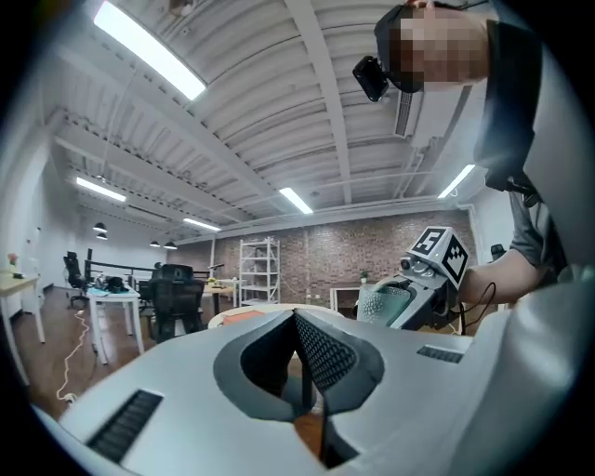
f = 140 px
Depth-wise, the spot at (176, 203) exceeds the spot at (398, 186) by 2.6 ft.
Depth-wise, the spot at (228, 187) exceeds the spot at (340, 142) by 4.3 ft.
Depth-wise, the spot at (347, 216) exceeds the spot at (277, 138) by 5.5 ft.
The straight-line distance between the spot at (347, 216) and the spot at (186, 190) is 12.7 ft.
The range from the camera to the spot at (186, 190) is 8.5 ft.
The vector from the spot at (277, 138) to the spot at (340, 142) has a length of 2.9 ft.
